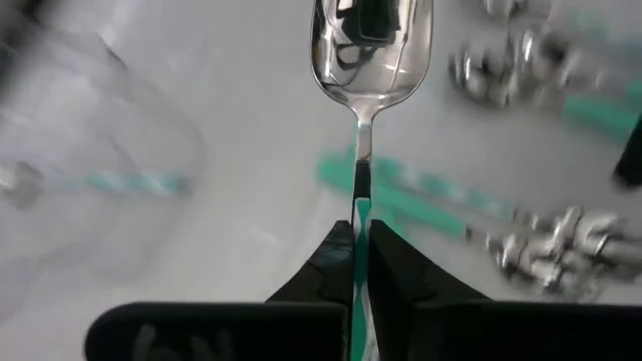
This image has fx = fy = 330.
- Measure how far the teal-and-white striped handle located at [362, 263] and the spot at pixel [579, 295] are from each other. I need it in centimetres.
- approx. 19.1 cm
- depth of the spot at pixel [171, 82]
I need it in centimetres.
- approx. 29.1 cm
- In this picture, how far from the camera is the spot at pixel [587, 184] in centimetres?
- approx. 21.6 cm
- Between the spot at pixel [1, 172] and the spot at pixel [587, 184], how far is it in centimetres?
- approx. 46.2 cm
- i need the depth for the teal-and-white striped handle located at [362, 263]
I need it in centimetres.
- approx. 9.4 cm
